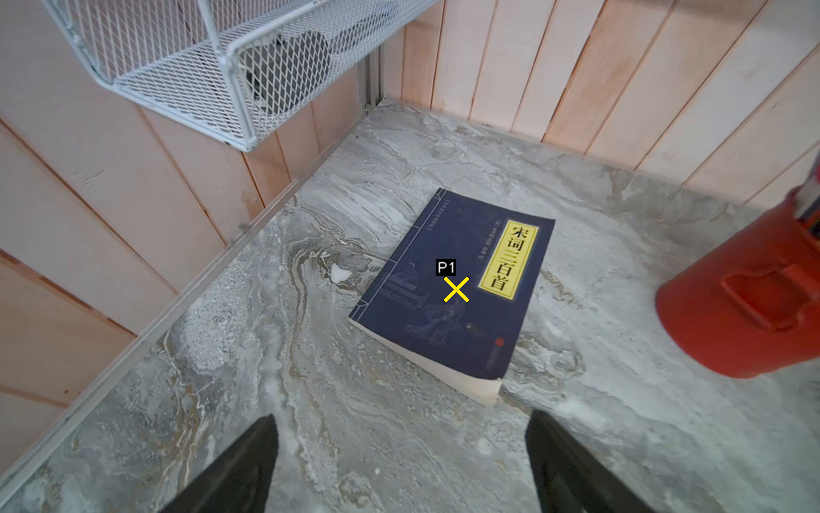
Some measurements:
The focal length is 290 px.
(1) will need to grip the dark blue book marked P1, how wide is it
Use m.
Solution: 0.127 m
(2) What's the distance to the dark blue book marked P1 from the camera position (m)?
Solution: 0.251 m
